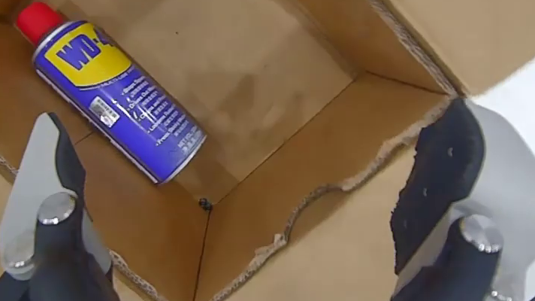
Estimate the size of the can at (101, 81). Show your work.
Physical span ≈ 19.5 cm
Edges: (24, 9), (188, 162)
Apparent span = √((188 - 24)² + (162 - 9)²) = 224 px
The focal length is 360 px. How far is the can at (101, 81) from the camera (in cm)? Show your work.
Depth = focal length × physical span / apparent span = 360 × 19.5 / 224 = 31.3 cm
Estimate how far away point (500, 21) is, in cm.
18.2
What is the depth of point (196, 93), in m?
0.365
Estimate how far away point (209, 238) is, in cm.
32.8
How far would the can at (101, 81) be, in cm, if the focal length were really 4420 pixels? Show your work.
Depth = focal length × physical span / apparent span = 4420 × 19.5 / 224 = 384.8 cm
